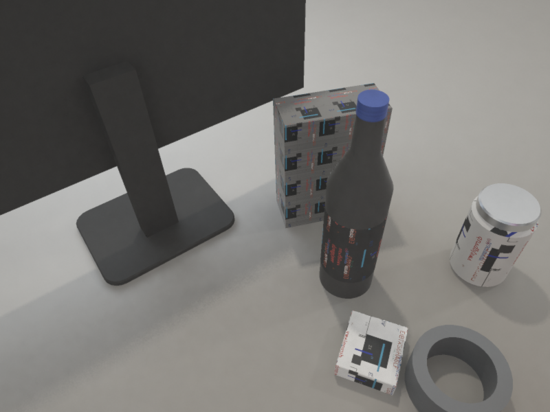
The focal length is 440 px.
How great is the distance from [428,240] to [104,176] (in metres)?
0.570

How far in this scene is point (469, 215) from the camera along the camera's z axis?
58.0 cm

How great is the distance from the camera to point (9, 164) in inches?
20.52

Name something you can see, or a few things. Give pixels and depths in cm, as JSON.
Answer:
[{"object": "box", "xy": [372, 352], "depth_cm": 53.6}, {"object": "bottle", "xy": [357, 204], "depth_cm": 48.2}, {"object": "monitor", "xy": [104, 119], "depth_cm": 52.9}]

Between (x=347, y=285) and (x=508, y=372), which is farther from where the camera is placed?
(x=347, y=285)

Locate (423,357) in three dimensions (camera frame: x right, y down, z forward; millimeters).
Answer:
(170, 174, 509)

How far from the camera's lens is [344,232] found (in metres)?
0.520

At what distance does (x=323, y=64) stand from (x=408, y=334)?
0.695m

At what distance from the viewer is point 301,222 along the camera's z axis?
707 millimetres

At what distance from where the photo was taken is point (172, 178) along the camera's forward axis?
78.2 centimetres

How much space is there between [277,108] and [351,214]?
0.187 metres

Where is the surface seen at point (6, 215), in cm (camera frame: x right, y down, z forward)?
(-45.1, 1.7, 74.4)

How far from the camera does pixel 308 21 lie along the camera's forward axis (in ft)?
3.971

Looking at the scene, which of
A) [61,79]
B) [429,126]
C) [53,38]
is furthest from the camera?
[429,126]

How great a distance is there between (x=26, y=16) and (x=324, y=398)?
1.724 ft

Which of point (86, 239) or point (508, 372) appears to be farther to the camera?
point (86, 239)

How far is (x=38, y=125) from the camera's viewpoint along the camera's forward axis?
0.514 meters

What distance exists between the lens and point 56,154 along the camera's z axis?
54.9 cm
